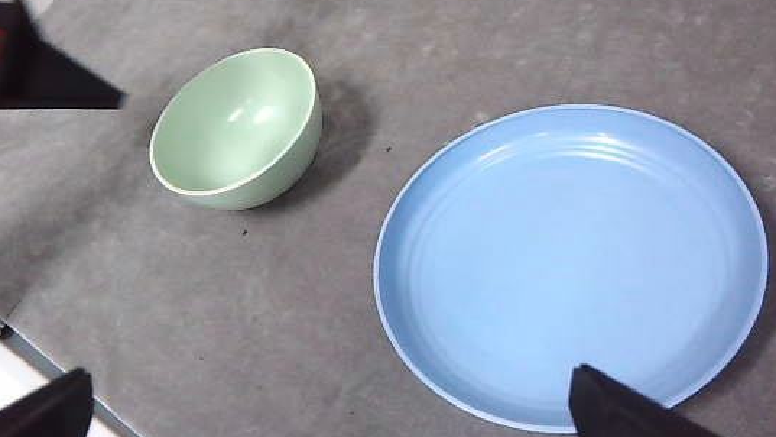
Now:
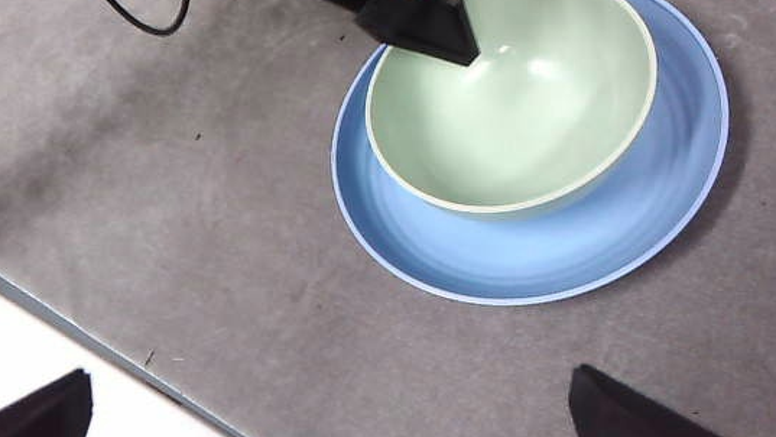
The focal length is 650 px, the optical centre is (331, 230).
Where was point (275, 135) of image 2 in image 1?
[319, 237]
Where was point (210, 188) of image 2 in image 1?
[252, 284]
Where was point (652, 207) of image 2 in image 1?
[691, 343]
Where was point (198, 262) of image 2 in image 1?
[235, 356]
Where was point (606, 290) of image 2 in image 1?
hidden
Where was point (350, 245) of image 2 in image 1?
[386, 352]
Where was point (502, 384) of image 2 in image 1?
out of view
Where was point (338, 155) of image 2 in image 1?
[380, 264]
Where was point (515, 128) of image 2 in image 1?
[554, 250]
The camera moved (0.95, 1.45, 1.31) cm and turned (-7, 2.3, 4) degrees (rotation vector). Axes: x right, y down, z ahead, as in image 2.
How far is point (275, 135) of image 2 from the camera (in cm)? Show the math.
Match in image 1: (319, 237)
Lens distortion: small
Corrected for the turn = (319, 237) rotated by (7, -2.3, -4) degrees = (290, 159)
Parallax in y = 159 − 135 = 24 px
Pixels from centre = 159 − 230 = -71 px
Depth = (focal length × move down − pixels from centre × move ahead) ÷ parallax = (650 × 1.45 − (-71) × 1.31) ÷ 24 = (942.5 − (-93.01)) ÷ 24 = 1035.51 ÷ 24 = 43.1 cm
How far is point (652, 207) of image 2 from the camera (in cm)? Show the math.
Match in image 1: (691, 343)
Lens distortion: small
Corrected for the turn = (691, 343) rotated by (7, -2.3, -4) degrees = (658, 237)
Parallax in y = 237 − 207 = 30 px
Pixels from centre = 237 − 230 = 7 px
Depth = (focal length × move down − pixels from centre × move ahead) ÷ parallax = (650 × 1.45 − 7 × 1.31) ÷ 30 = (942.5 − 9.17) ÷ 30 = 933.33 ÷ 30 = 31.1 cm
